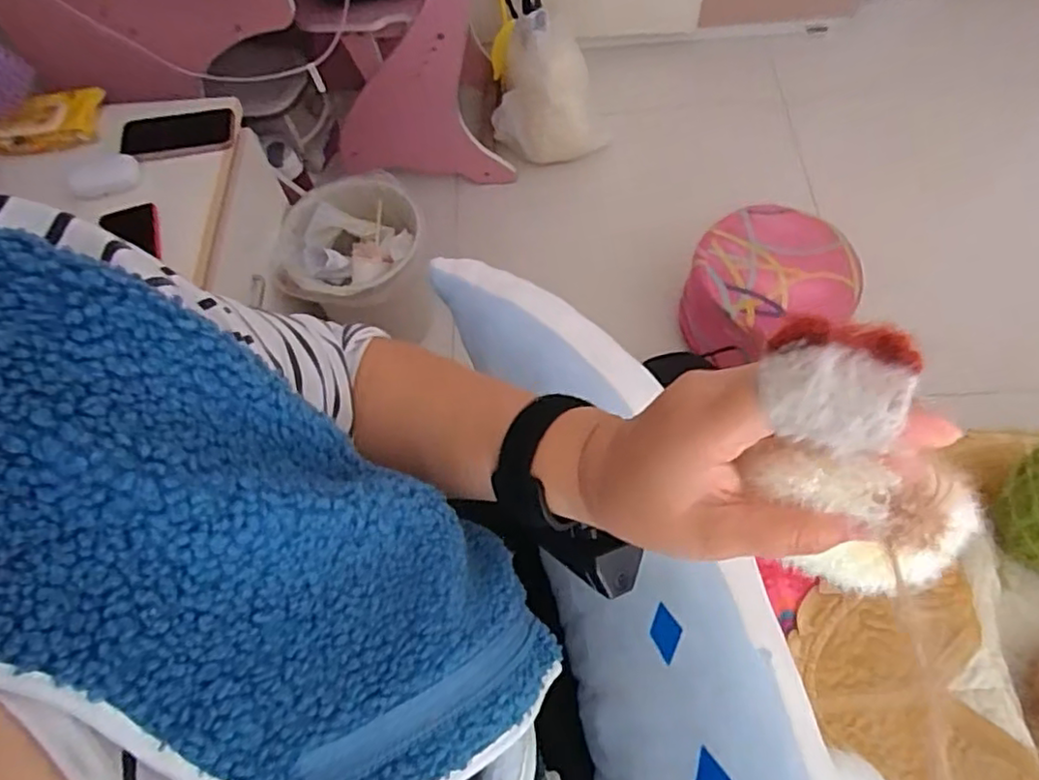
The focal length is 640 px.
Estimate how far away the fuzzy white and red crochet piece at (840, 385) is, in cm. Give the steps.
Endpoints: (757, 381), (918, 381)
Physical size ≈ 5.2 cm
Apparent size = 918 - 757 = 161 px
Depth = focal length * physical size / apparent size = 640 * 5.2 / 161 = 20.7 cm
